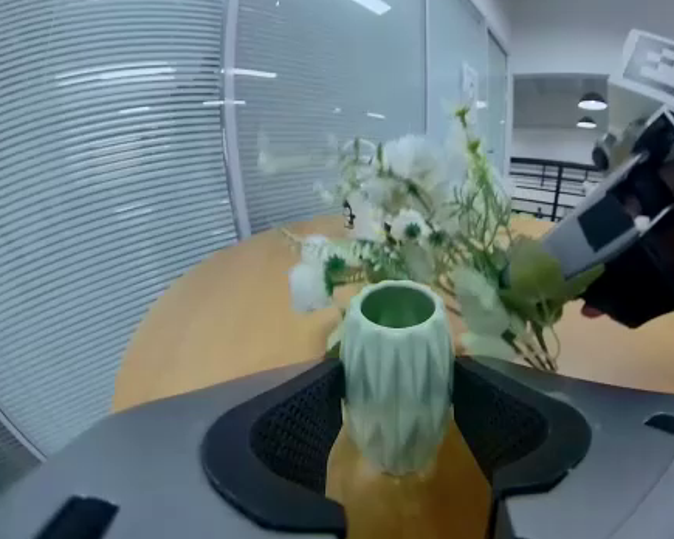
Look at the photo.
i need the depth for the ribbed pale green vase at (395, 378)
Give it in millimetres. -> Roughly 77 mm from the viewpoint.
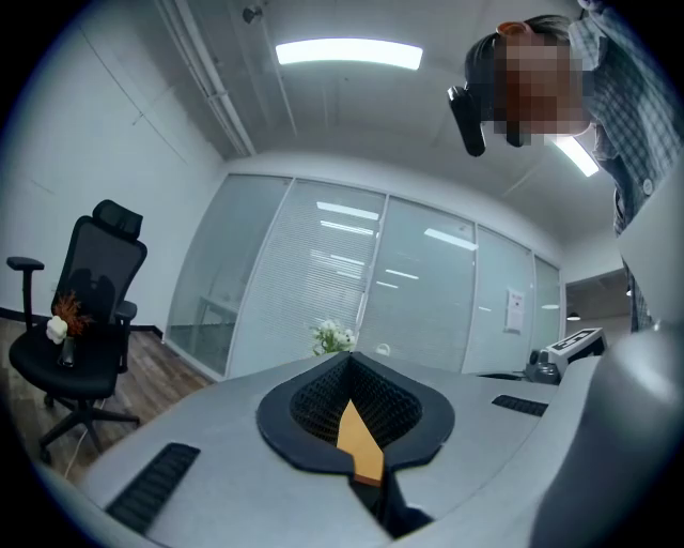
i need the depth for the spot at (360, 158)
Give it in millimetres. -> Roughly 1740 mm from the viewpoint.
